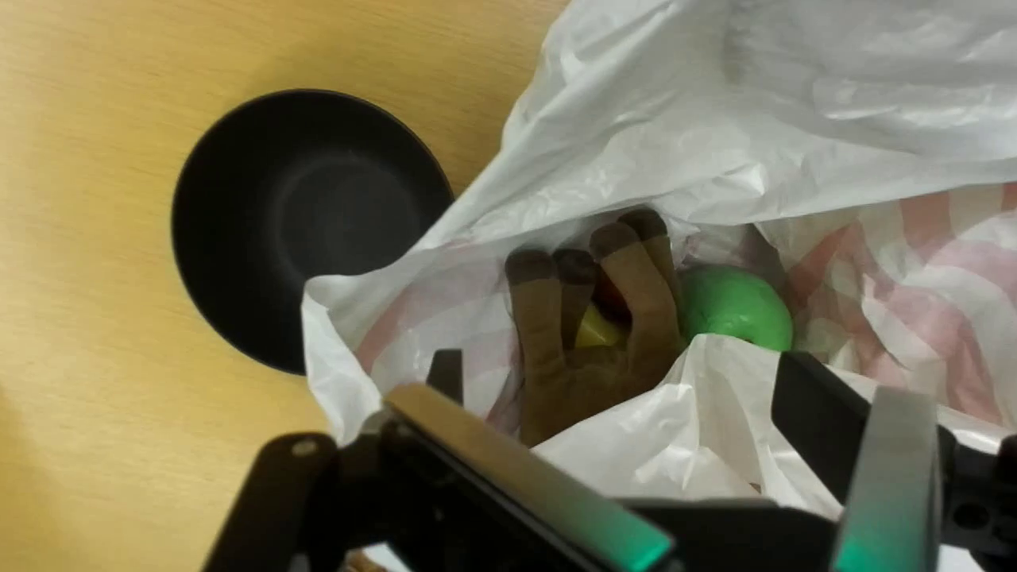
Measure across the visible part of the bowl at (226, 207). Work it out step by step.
Actual size ≈ 16.6 cm
Opposite edges: (201, 313), (381, 108)
Size in pixels = √((381 − 201)² + (313 − 108)²) = 273 px
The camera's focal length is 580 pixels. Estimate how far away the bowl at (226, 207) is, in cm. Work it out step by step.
Distance = focal length × actual size / size in pixels = 580 × 16.6 / 273 = 35.3 cm
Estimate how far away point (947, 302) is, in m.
0.26
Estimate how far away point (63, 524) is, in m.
0.45
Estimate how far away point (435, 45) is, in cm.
38.4
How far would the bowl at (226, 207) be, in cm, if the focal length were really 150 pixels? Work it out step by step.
Distance = focal length × actual size / size in pixels = 150 × 16.6 / 273 = 9.1 cm
